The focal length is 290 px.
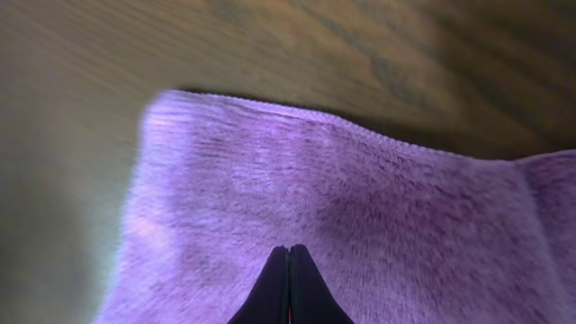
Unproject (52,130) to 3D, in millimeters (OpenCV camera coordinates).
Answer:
(-116, -15, 145)

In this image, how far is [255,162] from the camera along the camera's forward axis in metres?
0.134

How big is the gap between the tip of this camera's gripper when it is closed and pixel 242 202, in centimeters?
4.7

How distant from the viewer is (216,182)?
0.445ft

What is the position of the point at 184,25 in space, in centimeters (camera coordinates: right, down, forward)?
(-4.8, -6.4, 13.8)

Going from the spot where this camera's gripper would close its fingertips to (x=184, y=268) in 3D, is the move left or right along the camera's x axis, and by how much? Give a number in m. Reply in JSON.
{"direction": "left", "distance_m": 0.048}

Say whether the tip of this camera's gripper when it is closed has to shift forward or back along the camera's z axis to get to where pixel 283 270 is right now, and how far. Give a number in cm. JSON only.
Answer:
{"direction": "back", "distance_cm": 2.0}

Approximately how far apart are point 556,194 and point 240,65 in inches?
5.80

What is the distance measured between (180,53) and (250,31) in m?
0.035

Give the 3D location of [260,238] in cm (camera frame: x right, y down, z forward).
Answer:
(-1.1, 3.6, 13.4)

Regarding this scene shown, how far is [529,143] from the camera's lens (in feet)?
0.404

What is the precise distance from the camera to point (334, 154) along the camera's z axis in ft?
0.429

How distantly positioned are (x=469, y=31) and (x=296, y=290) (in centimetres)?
13.0

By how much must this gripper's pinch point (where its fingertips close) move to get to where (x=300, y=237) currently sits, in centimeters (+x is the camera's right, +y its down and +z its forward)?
(0.7, 0.0, 3.7)

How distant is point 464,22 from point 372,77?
46mm

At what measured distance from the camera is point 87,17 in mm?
142

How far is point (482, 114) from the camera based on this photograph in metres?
0.125

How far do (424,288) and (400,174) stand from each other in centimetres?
5.0

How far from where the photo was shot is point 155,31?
0.139 m

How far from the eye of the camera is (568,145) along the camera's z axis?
12.2cm

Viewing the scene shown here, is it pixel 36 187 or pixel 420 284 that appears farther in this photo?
pixel 36 187

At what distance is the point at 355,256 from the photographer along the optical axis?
129 mm

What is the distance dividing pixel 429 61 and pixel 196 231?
5.13 inches
